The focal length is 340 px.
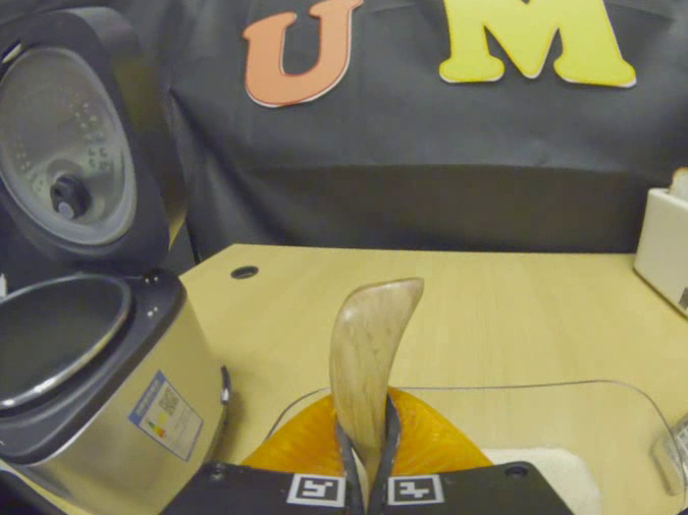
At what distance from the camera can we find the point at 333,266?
593 mm

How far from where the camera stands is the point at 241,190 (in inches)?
33.12

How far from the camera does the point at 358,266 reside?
1.901ft

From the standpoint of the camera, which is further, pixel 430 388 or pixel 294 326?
pixel 294 326

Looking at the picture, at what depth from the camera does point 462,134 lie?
53.9cm

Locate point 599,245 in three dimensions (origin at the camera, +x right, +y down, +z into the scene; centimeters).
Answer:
(47.7, -2.9, 49.4)

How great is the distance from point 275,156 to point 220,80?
0.323m

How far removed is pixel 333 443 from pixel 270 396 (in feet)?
0.757

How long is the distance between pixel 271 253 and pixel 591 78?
2.415 feet

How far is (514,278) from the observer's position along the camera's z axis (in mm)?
464

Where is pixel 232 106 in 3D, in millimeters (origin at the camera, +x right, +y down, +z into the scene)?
(-292, -445, 754)

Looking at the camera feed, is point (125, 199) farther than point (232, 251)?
No

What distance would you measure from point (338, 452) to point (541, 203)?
587 mm

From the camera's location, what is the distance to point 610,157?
0.416 m

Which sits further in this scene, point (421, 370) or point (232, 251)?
point (232, 251)

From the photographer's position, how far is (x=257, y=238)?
2.893ft

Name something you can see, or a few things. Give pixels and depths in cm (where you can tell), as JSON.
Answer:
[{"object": "pale wooden worktop", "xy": [510, 329], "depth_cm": 34.8}, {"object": "light wooden spoon", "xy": [367, 359]}]

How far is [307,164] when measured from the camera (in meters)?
0.712
